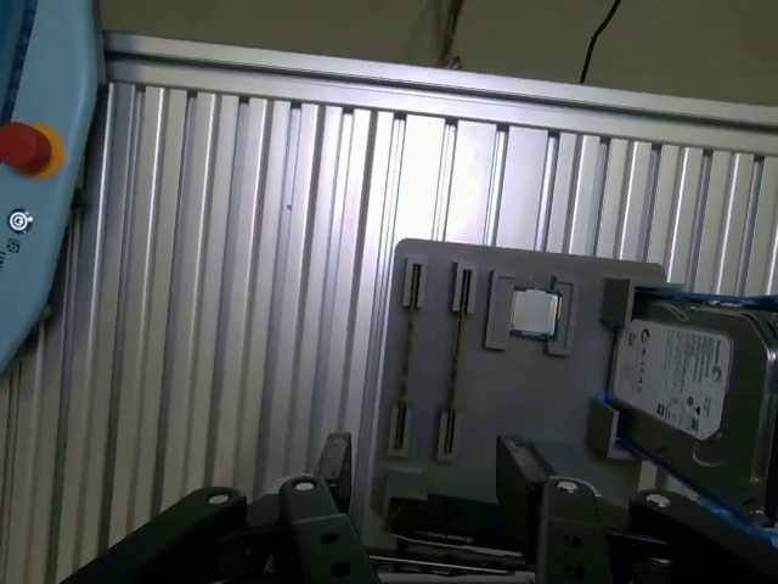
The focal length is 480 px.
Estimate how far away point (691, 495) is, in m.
0.372
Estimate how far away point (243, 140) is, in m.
0.367
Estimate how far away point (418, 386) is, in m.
0.365
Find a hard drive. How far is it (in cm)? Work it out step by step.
Location: (693, 376)
Edge pixels: (693, 295), (693, 488)
Size in pixels = 488 - 295 = 193 px
Actual size ≈ 10.8 cm
Distance = focal length × actual size / size in pixels = 480 × 10.8 / 193 = 26.9 cm
